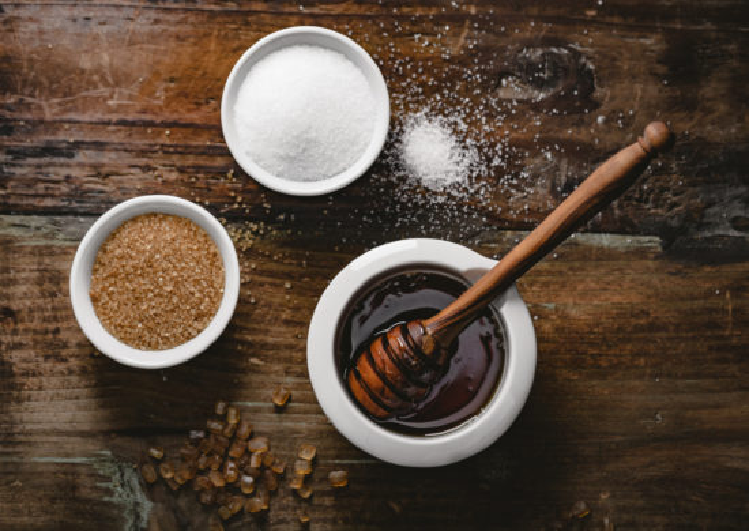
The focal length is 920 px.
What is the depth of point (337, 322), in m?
0.335
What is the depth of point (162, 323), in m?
0.366
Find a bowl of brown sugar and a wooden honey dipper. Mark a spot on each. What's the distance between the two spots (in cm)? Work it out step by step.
Bowl of brown sugar: at (154, 282), depth: about 36.6 cm
Wooden honey dipper: at (433, 336), depth: about 32.5 cm
Gap in the image plane: about 11.0 cm
Depth gap = 36.6 - 32.5 = 4.1 cm
Distance = sqrt(gap in the image plane^2 + depth gap^2) = sqrt(11.0^2 + 4.1^2) = 11.7 cm
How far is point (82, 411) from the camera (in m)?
0.383
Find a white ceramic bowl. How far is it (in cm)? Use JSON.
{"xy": [388, 437], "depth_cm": 32.9}
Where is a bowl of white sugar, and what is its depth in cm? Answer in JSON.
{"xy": [305, 110], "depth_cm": 37.2}
